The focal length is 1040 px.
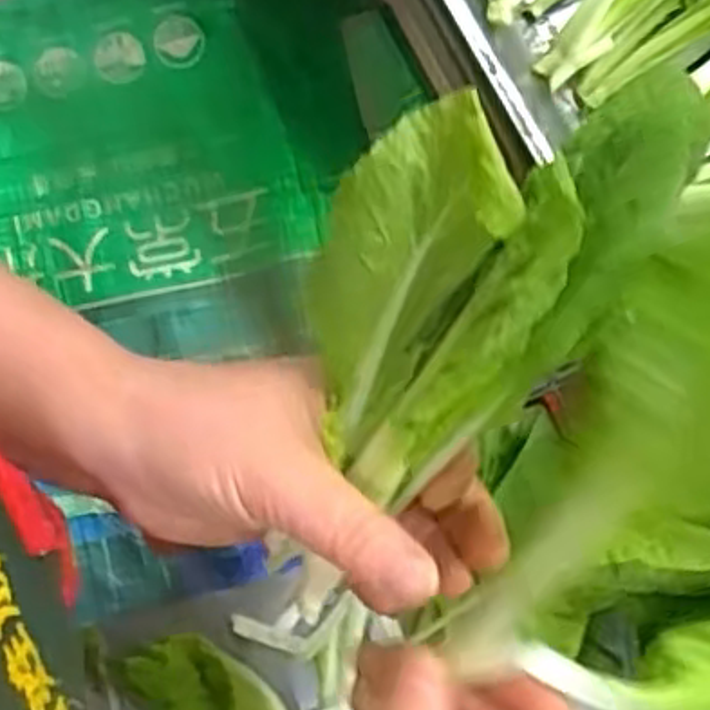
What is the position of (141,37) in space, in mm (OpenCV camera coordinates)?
(-101, -150, 478)

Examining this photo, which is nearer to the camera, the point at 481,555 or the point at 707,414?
the point at 707,414

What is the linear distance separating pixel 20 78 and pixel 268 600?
268mm

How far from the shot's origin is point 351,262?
304 millimetres

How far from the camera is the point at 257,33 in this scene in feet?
1.52

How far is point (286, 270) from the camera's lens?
47.2 centimetres

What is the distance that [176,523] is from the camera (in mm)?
332

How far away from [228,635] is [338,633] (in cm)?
5.0

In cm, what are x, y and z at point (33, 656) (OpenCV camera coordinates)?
(-8.8, 8.2, 28.0)

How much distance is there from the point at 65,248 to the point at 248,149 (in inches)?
3.80

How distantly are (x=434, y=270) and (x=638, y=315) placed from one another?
59mm

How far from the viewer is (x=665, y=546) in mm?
406

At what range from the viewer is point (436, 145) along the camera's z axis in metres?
0.29

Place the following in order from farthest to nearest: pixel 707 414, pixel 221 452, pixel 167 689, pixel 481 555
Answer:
pixel 167 689 > pixel 481 555 > pixel 221 452 > pixel 707 414

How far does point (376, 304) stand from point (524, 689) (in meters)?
0.13

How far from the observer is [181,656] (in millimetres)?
447

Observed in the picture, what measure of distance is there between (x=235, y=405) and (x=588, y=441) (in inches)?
4.06

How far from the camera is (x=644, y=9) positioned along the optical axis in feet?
1.25

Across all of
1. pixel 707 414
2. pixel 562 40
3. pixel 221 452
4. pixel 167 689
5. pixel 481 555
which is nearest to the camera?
pixel 707 414

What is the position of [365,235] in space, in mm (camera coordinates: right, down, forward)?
(2, -34, 296)

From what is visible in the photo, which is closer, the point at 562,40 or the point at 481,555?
the point at 481,555

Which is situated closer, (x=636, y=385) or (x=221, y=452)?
(x=636, y=385)

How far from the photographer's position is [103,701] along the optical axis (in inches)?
17.48
